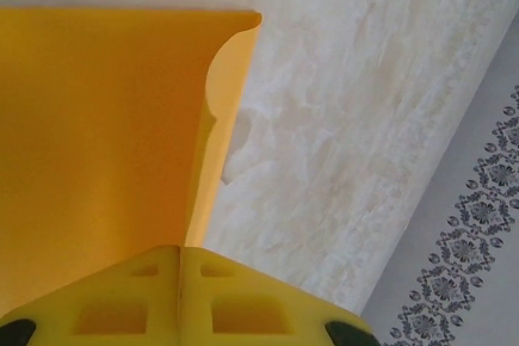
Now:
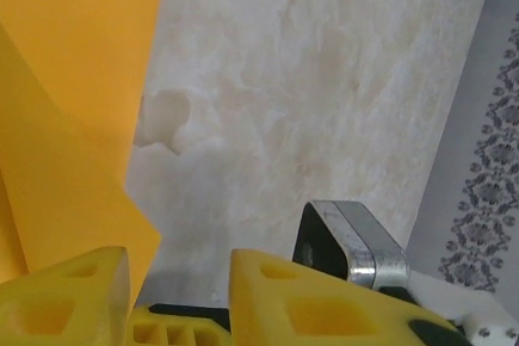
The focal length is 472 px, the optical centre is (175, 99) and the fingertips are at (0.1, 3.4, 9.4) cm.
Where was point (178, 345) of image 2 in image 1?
out of view
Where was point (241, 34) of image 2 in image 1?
[318, 43]
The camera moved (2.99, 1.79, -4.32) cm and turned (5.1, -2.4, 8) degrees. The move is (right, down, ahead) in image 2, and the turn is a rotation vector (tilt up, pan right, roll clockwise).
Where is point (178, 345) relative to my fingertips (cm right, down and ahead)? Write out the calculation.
Same point in image 1: out of view, so can't triangulate
Depth ≈ 18.0 cm
Right of the camera = (x − centre x) × depth ÷ focal length = (178 − 175) × 18.0 ÷ 472 = 0.1 cm
Down from the camera = (y − centre y) × depth ÷ focal length = (345 − 99) × 18.0 ÷ 472 = 9.4 cm
Offset = (right, down, depth) − fingertips = (0.1, 9.4, 18.0) − (0.1, 3.4, 9.4) = (0.0, 6.0, 8.6) cm
Between the fingers? no
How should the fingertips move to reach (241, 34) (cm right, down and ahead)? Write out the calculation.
Same point in image 1: (318, 43)
Lens distortion: small
With the camera's turn undone = (318, 43) rotated by (-5.1, 2.4, -8) degrees = (332, 64)
Disparity in x = 332 − 241 = 91 px
Pixels from centre = 332 − 175 = 157 px
Depth = (focal length × move right − pixels from centre × move ahead) ÷ disparity = (472 × 2.99 − 157 × (-4.32)) ÷ 91 = (1411.28 − (-678.24)) ÷ 91 = 2089.52 ÷ 91 = 23.0 cm
Right of the camera = (x − centre x) × depth ÷ focal length = (241 − 175) × 23.0 ÷ 472 = 3.2 cm
Down from the camera = (y − centre y) × depth ÷ focal length = (34 − 99) × 23.0 ÷ 472 = -3.2 cm
Offset = (right, down, depth) − fingertips = (3.2, -3.2, 23.0) − (0.1, 3.4, 9.4) = (3.1, -6.6, 13.6) cm
Between the fingers? no
